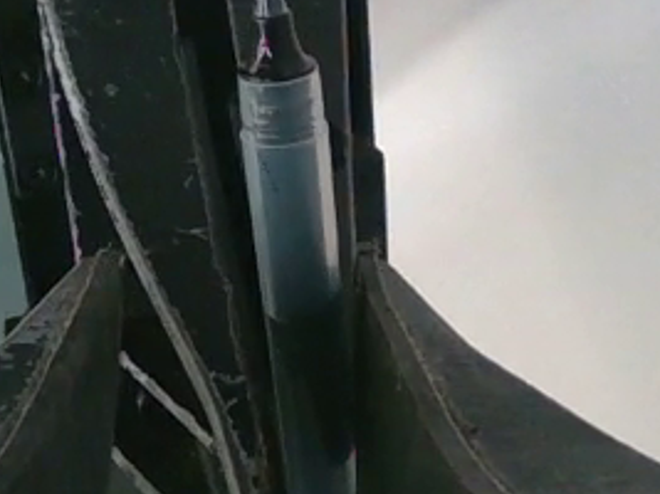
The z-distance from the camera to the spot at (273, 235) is 0.126 metres.
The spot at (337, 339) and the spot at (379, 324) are 0.018 metres apart.
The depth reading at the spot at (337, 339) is 0.136 metres.
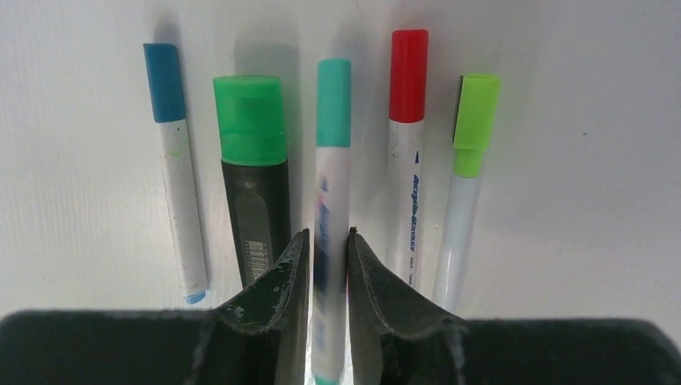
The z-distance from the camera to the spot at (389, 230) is 0.162 metres.
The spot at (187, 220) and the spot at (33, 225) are 0.106 metres apart.
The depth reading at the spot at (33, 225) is 0.208 metres.
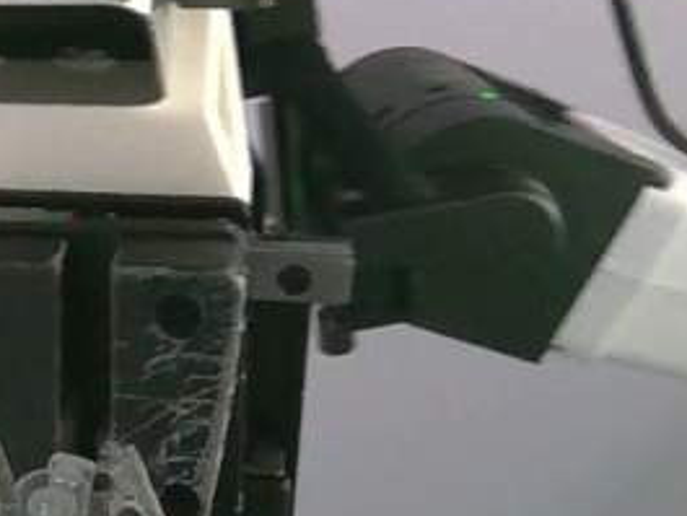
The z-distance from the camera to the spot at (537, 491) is 0.754 metres.
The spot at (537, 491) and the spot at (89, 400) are 0.598 metres apart.
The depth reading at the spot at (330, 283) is 0.191 metres.
